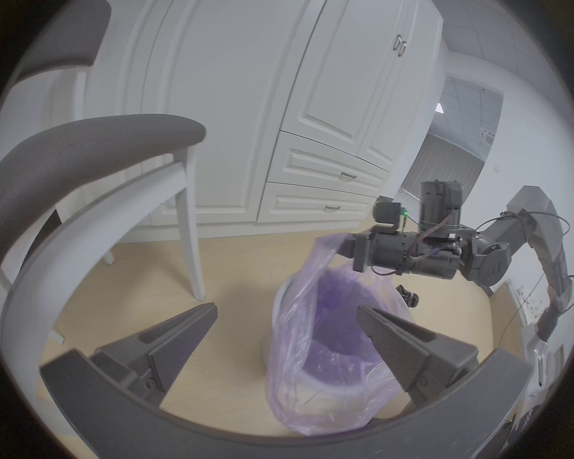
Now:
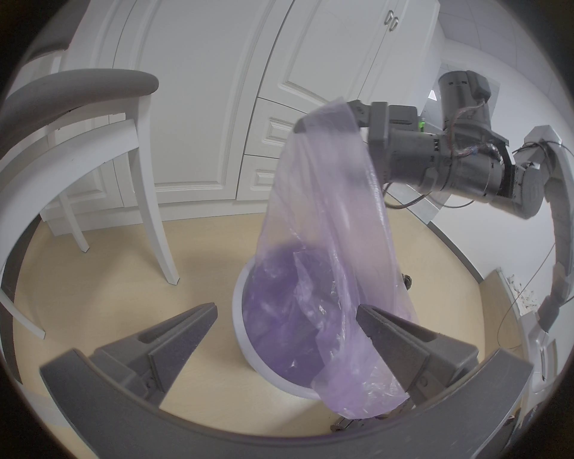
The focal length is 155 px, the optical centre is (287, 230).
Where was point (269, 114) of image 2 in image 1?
[290, 145]
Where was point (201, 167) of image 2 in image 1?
[226, 192]
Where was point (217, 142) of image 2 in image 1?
[242, 170]
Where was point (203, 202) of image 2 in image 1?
[226, 224]
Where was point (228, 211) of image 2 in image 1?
[249, 232]
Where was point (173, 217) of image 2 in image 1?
[197, 236]
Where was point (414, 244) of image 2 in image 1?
hidden
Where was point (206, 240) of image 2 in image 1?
[229, 259]
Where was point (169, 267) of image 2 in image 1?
[199, 285]
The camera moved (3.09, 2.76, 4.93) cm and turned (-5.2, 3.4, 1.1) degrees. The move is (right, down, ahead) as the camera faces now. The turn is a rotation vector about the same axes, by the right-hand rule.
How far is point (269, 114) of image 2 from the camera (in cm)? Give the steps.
In image 1: (290, 145)
Lens distortion: too large to triangulate
Depth by eye ≈ 41.0 cm
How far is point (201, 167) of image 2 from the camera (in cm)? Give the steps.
In image 1: (226, 192)
Lens distortion: too large to triangulate
Depth by eye ≈ 42.7 cm
